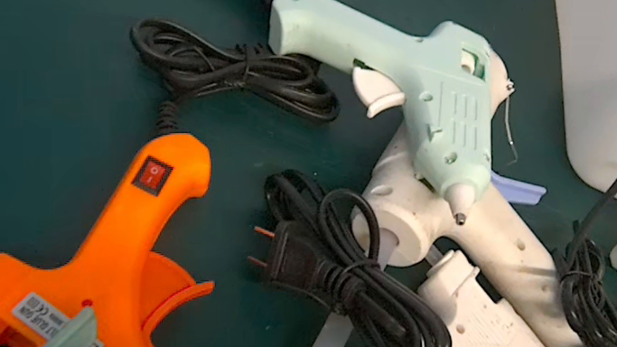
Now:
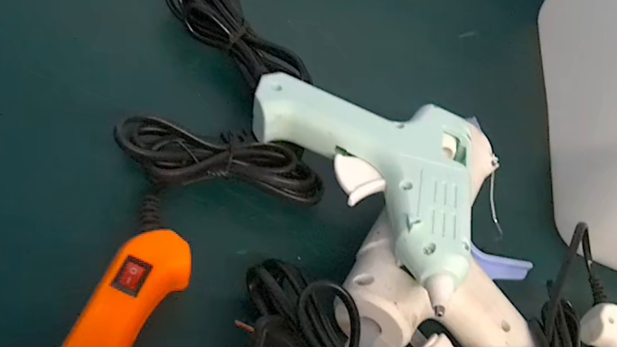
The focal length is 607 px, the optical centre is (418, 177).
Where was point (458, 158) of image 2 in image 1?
[477, 74]
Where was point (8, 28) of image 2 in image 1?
out of view
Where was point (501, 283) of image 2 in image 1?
[516, 205]
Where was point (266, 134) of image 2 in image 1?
[282, 46]
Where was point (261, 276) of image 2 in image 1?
[280, 184]
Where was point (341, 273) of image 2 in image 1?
[358, 186]
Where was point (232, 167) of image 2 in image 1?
[248, 79]
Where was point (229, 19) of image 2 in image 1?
out of view
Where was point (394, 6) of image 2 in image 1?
out of view
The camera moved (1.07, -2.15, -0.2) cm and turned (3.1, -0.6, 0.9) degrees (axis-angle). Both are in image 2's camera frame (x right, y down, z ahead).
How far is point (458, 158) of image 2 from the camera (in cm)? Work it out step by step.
Same point in image 1: (477, 74)
Lens distortion: small, but non-square pixels can throw off triangulation
Estimated depth ~ 29.2 cm
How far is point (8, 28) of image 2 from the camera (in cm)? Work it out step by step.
Same point in image 1: out of view, so can't triangulate
Estimated depth ~ 27.6 cm
